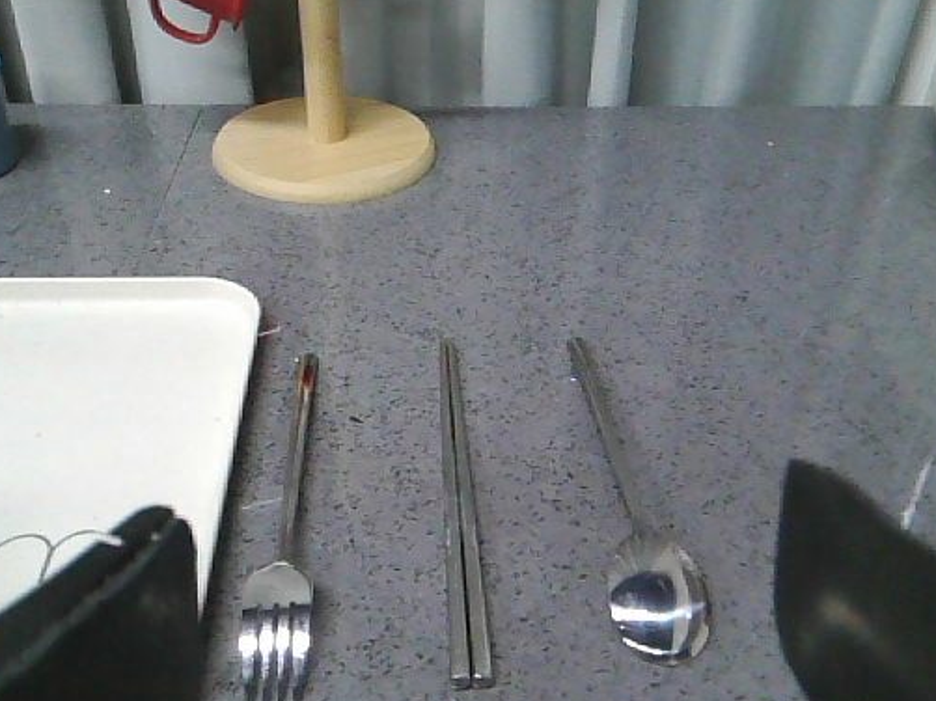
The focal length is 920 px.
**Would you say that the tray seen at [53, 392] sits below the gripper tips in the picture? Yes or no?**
No.

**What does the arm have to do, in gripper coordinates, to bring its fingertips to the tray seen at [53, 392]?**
Left 7.8 in, down 4.3 in, forward 11.1 in.

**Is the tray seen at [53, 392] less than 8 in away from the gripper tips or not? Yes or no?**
No.

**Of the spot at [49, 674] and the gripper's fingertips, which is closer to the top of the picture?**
The gripper's fingertips.

